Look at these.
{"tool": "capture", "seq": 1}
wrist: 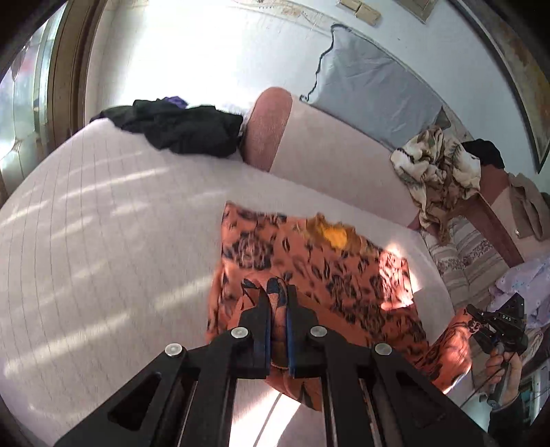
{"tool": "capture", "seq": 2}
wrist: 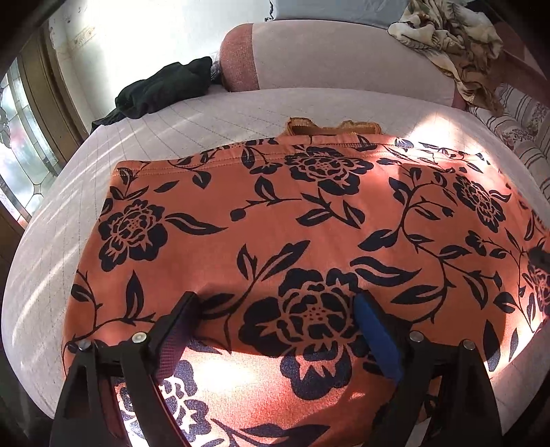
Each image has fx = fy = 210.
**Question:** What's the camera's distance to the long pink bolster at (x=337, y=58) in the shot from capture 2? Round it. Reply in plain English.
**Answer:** Along the camera's viewing axis, the long pink bolster at (x=337, y=58) in the shot from capture 2 is 38 cm out.

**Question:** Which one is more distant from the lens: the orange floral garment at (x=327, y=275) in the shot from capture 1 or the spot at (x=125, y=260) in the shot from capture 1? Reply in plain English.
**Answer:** Comparing how far the orange floral garment at (x=327, y=275) in the shot from capture 1 and the spot at (x=125, y=260) in the shot from capture 1 are from the camera, the farther is the orange floral garment at (x=327, y=275) in the shot from capture 1.

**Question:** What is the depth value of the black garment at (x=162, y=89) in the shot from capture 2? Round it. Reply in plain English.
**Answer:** The photo places the black garment at (x=162, y=89) in the shot from capture 2 at a depth of 36 cm.

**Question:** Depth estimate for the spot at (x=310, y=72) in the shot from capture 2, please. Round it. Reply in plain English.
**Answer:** The camera is separated from the spot at (x=310, y=72) in the shot from capture 2 by 41 cm.

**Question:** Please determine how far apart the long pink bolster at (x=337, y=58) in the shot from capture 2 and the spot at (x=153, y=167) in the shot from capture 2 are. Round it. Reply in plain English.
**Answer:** A string stretched from the long pink bolster at (x=337, y=58) in the shot from capture 2 to the spot at (x=153, y=167) in the shot from capture 2 would measure 51 cm.

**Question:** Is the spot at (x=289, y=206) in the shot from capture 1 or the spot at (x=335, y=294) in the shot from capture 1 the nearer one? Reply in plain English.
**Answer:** Of the spot at (x=289, y=206) in the shot from capture 1 and the spot at (x=335, y=294) in the shot from capture 1, the shallower in depth is the spot at (x=335, y=294) in the shot from capture 1.

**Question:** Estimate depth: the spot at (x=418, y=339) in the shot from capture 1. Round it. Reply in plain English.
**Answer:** The distance between the camera and the spot at (x=418, y=339) in the shot from capture 1 comes out to 34 cm.

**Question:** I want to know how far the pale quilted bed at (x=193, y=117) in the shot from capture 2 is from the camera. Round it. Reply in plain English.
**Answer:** The pale quilted bed at (x=193, y=117) in the shot from capture 2 appears at a camera distance of 34 cm.

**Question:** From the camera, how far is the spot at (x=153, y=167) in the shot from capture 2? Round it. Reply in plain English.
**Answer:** The spot at (x=153, y=167) in the shot from capture 2 sits 18 cm from the camera.

